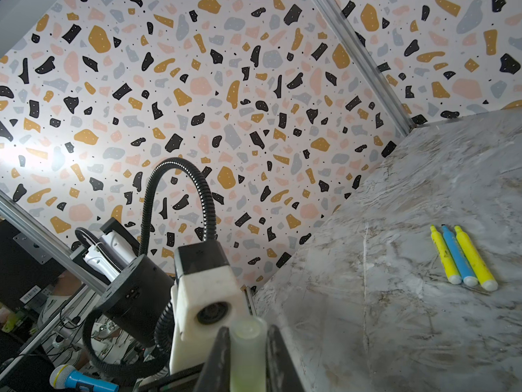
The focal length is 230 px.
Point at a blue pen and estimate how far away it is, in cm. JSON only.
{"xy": [466, 270], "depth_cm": 32.9}
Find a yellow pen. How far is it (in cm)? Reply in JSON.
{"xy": [447, 260], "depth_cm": 35.8}
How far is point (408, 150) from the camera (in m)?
0.666
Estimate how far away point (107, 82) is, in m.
0.670
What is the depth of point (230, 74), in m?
0.707
